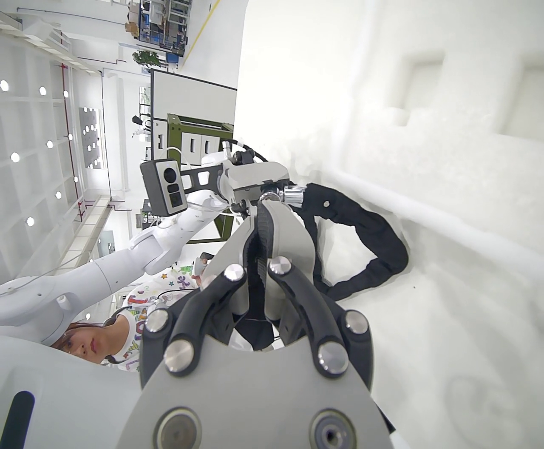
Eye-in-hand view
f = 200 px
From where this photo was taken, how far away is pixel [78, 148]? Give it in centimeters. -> The camera is 551.8 centimeters from pixel [78, 148].
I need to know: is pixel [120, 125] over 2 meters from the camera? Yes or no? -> Yes.
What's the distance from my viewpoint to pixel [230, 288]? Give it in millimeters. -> Maybe 82 millimeters.
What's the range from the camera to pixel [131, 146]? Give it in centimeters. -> About 599.5 centimeters.
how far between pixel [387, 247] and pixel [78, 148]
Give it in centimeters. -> Looks like 787.4 centimeters.
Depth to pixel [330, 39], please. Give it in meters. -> Depth: 0.266 meters.
